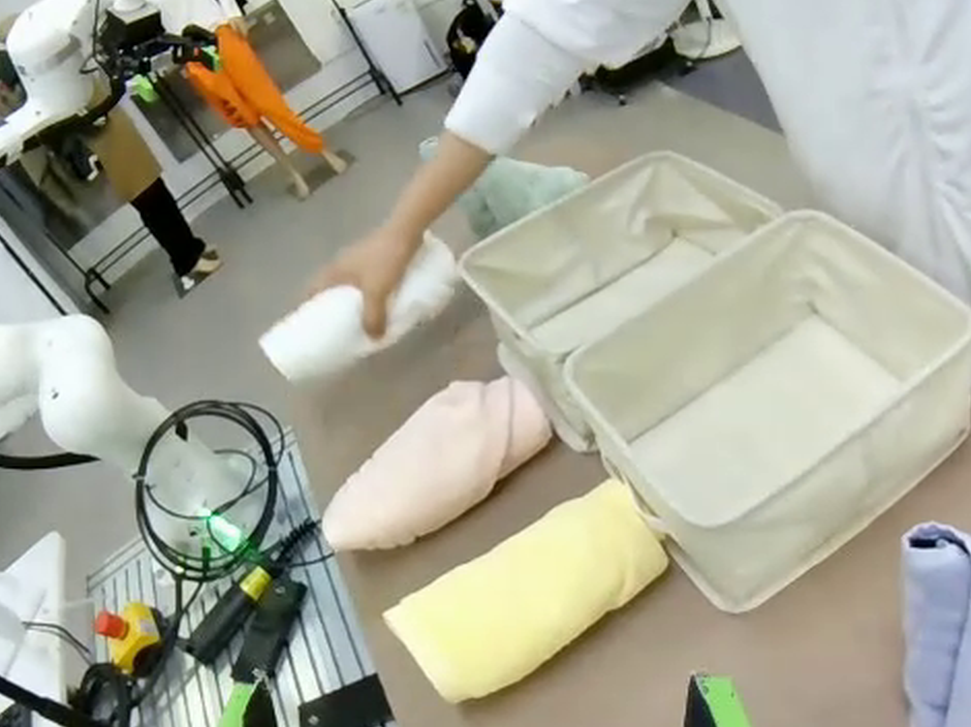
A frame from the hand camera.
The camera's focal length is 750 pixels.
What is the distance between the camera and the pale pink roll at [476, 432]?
About 27.6 inches.
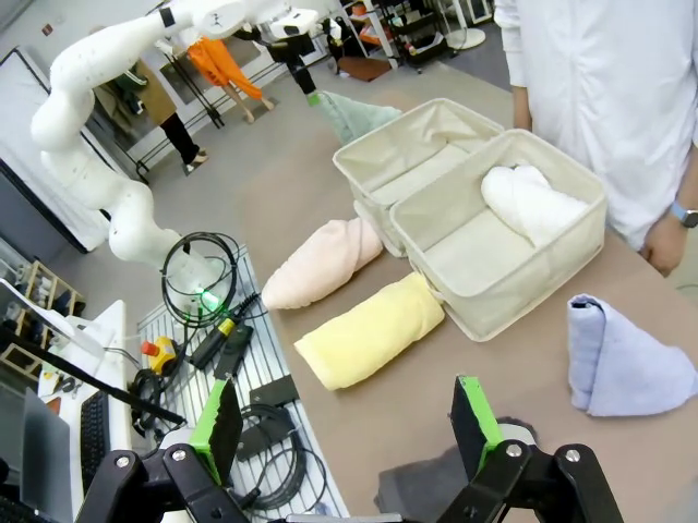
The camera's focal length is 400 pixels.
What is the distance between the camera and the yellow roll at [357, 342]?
About 22.6 inches.
